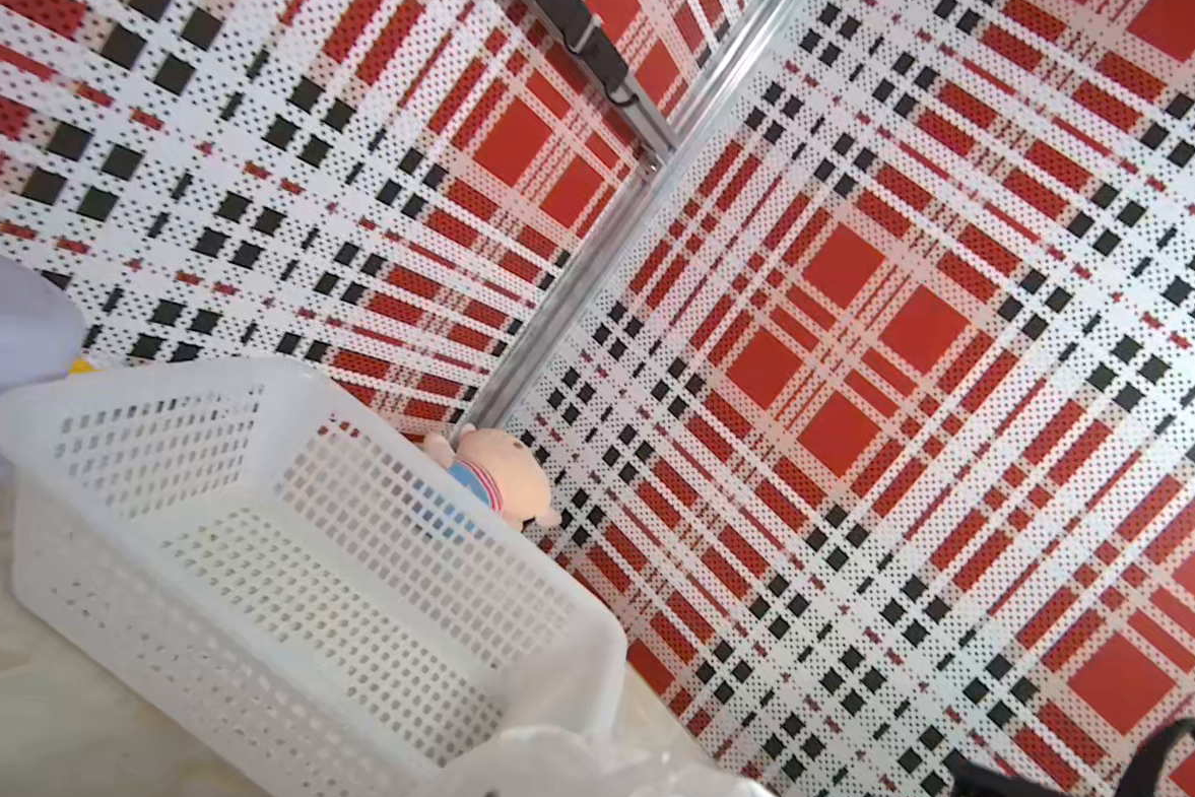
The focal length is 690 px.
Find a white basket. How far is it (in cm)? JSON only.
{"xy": [250, 549], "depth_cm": 50.7}
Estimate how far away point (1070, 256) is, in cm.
70.8
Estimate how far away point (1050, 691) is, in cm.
69.7
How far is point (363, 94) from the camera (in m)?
0.548
